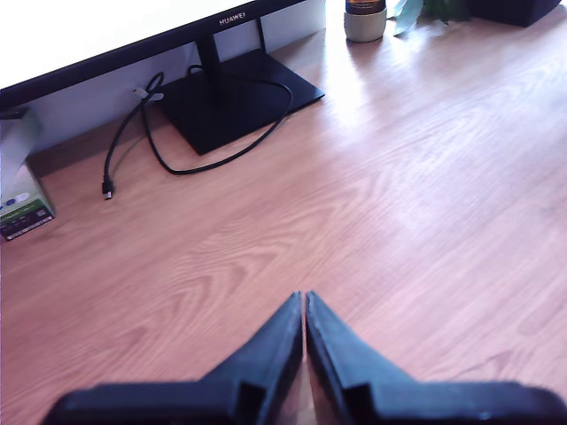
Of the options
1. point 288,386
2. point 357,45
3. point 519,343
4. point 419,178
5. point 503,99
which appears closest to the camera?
point 288,386

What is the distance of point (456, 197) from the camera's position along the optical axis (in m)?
0.372

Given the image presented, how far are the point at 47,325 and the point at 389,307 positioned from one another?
27.2 cm

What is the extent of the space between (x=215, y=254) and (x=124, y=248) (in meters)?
0.089

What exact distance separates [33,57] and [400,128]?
0.366 m

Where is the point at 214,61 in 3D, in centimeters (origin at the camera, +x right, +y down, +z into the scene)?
(-10.0, -20.8, 53.7)

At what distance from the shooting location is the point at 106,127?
1.724 ft

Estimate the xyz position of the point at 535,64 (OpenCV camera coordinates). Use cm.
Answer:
(31.0, -19.3, 50.7)

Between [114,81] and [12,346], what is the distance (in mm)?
337

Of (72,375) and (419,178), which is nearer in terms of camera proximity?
(72,375)

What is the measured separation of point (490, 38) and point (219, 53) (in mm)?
382

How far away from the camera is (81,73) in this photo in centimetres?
37.9

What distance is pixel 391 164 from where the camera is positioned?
0.414 meters

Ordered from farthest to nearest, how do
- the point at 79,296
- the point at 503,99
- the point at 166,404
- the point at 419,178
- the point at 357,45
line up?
the point at 357,45
the point at 503,99
the point at 419,178
the point at 79,296
the point at 166,404

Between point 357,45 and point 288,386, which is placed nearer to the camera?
point 288,386

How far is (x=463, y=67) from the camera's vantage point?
0.521 meters

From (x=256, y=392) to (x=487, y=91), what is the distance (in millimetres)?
510

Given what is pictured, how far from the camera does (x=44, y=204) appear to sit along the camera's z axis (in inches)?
15.72

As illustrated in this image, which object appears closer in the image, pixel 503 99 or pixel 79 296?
pixel 79 296

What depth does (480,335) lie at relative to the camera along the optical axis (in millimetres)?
280

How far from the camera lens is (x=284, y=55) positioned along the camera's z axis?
604mm

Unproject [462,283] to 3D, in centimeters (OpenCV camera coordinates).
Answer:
(13.2, 5.1, 30.9)

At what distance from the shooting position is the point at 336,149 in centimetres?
44.1
